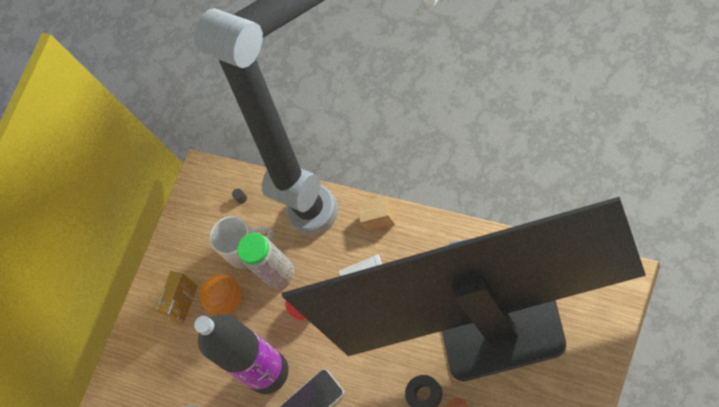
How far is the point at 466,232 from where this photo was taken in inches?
99.62

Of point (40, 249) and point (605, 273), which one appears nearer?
point (605, 273)

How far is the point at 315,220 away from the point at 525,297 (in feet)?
1.63

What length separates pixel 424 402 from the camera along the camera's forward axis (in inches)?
94.67

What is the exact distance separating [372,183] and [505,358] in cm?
110.2

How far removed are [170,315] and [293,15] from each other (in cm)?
71.0

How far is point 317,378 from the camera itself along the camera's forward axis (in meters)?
2.50

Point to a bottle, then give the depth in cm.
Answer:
[242, 353], 234.0 cm

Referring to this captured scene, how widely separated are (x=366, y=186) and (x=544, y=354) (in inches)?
44.74

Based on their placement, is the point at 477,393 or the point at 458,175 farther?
the point at 458,175

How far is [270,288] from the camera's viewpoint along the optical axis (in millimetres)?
2614

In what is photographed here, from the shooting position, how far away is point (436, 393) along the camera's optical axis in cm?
240.5

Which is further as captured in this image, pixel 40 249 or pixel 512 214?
pixel 512 214

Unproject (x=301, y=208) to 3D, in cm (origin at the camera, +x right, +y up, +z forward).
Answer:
(-11.1, -0.9, 250.6)

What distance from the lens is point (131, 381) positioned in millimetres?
2630

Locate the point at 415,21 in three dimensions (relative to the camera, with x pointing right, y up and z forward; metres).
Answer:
(0.151, 0.496, 3.576)

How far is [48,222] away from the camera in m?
2.58

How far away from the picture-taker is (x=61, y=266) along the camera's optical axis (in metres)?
2.65
